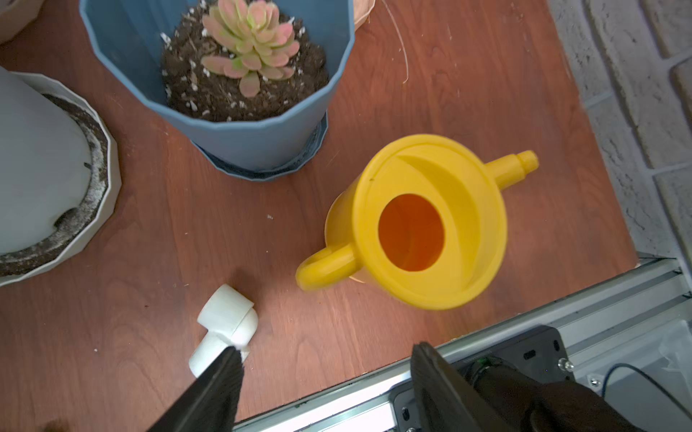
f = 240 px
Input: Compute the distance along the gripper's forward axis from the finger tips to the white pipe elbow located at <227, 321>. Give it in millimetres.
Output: 77 mm
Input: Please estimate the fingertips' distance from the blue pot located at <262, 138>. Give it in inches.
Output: 4 in
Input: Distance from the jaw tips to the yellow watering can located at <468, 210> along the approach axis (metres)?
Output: 0.07 m
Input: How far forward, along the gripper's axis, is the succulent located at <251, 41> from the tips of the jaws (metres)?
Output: 0.13 m
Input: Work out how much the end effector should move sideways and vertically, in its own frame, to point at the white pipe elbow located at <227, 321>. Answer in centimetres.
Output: left: 9 cm and down: 7 cm
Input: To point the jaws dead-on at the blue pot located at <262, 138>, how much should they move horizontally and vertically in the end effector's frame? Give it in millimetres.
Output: left: 43 mm and up: 60 mm
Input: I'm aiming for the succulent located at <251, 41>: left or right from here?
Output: left
